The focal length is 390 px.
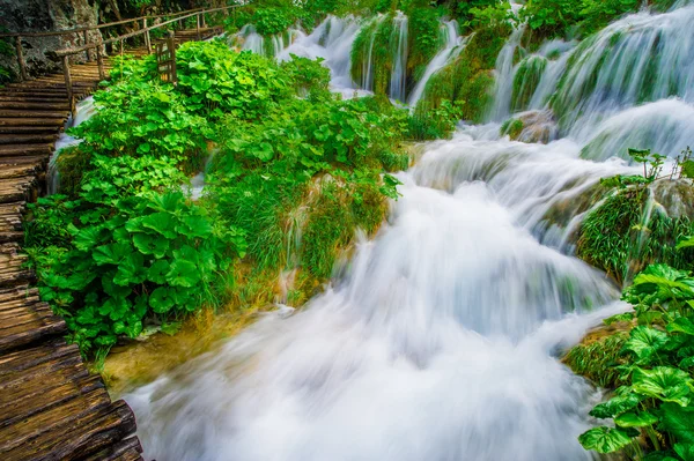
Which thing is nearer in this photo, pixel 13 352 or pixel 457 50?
pixel 13 352

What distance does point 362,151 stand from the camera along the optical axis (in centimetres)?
559

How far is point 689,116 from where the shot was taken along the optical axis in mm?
5324

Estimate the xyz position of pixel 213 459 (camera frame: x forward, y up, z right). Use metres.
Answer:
(2.76, -1.61, -0.94)

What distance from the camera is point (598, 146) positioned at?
5.65 metres

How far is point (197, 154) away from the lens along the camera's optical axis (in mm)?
6145

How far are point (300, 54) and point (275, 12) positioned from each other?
8.28 ft

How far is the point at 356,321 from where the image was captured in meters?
4.10

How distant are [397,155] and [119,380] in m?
4.61

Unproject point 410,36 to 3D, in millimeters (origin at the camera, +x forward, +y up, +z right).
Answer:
(9570, 4744, 1539)

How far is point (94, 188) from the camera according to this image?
4.88 meters

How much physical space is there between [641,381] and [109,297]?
159 inches

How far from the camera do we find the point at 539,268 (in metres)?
4.16

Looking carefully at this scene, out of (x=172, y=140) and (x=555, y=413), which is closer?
(x=555, y=413)

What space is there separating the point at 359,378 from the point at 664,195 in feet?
11.1

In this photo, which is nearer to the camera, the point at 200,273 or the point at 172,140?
the point at 200,273

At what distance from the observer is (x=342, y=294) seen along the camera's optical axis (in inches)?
173

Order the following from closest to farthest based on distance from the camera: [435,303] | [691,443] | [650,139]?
[691,443]
[435,303]
[650,139]

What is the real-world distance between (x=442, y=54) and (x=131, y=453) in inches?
368

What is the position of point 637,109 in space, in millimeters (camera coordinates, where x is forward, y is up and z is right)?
(5898, 1827, 4377)

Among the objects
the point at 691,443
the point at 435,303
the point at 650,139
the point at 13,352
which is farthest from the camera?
the point at 650,139

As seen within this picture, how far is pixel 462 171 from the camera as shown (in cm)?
608

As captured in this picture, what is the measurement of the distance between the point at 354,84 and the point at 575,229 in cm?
740
